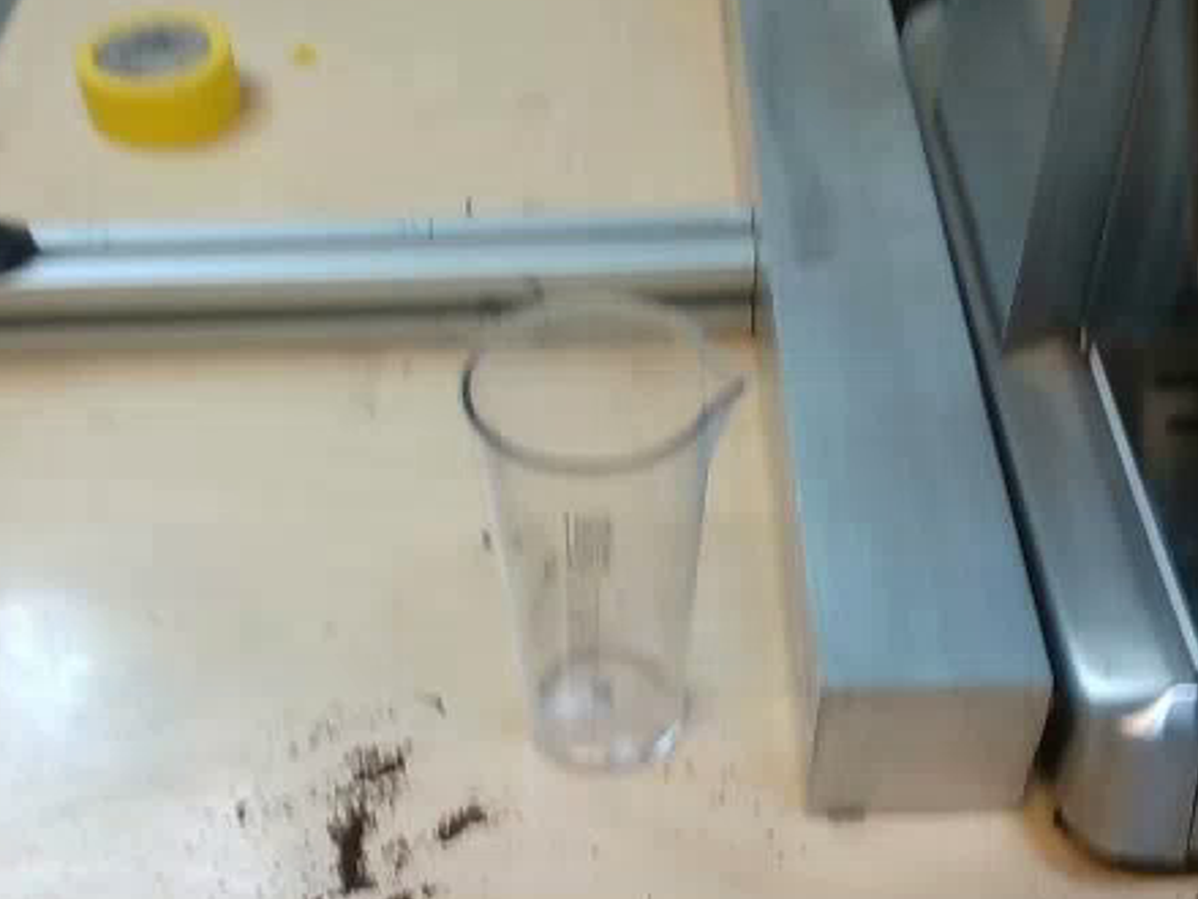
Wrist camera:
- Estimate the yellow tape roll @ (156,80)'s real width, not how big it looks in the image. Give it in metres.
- 0.056 metres
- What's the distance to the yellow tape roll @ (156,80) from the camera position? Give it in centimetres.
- 57.5 centimetres
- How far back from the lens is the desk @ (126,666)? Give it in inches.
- 17.1 inches
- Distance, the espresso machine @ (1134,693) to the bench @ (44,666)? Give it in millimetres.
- 272 millimetres
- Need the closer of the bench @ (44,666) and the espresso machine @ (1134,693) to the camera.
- the espresso machine
